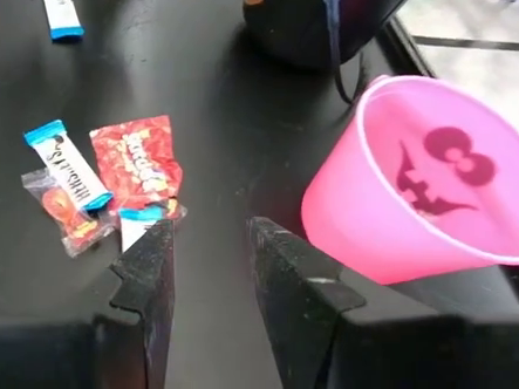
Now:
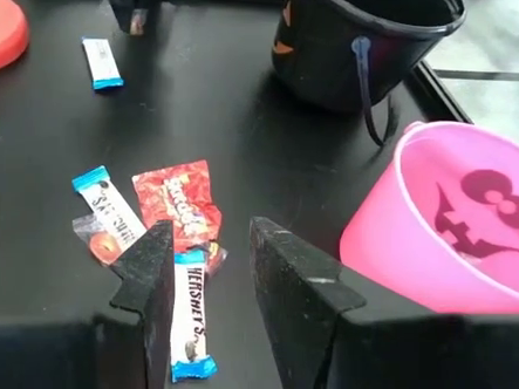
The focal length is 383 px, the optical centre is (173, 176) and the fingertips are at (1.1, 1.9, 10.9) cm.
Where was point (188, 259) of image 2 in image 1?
[145, 216]
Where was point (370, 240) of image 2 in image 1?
[332, 200]
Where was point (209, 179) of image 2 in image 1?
[170, 135]
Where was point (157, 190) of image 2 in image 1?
[116, 145]
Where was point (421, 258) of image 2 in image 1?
[378, 214]
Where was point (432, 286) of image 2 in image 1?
[391, 245]
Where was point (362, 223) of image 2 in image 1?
[325, 182]
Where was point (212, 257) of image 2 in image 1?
[170, 214]
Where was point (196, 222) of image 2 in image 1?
[155, 178]
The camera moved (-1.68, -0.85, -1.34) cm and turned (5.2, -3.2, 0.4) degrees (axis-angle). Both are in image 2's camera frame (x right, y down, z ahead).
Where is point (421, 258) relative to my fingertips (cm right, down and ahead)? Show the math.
Match in image 1: (378, 214)
Lens distortion: small, but the shift is too small to rely on once the turn is undone
Estimated depth ≈ 24.8 cm
Right of the camera ≈ 16.2 cm
Down from the camera ≈ 5.4 cm
Offset = (right, down, depth) − fingertips = (16.2, 5.4, 24.8) − (1.1, 1.9, 10.9) = (15.1, 3.5, 13.9) cm
Between the fingers? no
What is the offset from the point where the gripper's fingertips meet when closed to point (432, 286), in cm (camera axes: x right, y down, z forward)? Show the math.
Match in image 1: (391, 245)
Lens distortion: small, but the shift is too small to rely on once the turn is undone
Estimated depth ≈ 25.3 cm
Right of the camera ≈ 17.4 cm
Down from the camera ≈ 7.4 cm
Offset = (right, down, depth) − fingertips = (17.4, 7.4, 25.3) − (1.1, 1.9, 10.9) = (16.3, 5.5, 14.4) cm
Between the fingers? no
